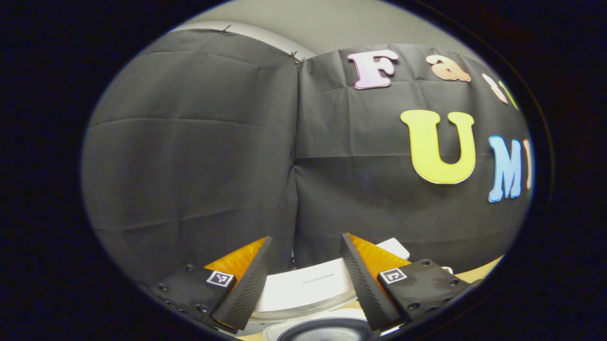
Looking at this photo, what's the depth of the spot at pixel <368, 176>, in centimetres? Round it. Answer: 58
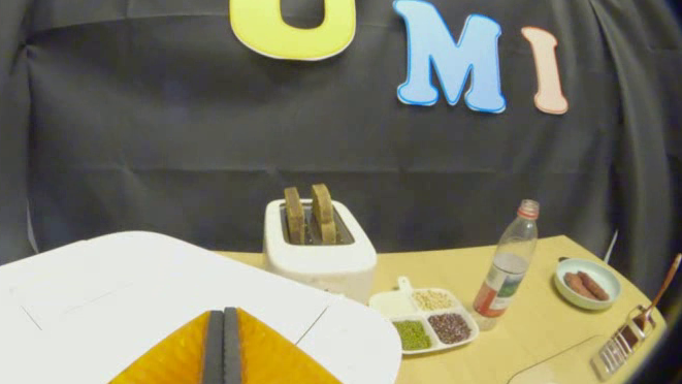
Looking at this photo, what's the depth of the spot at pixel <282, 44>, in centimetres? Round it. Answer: 66
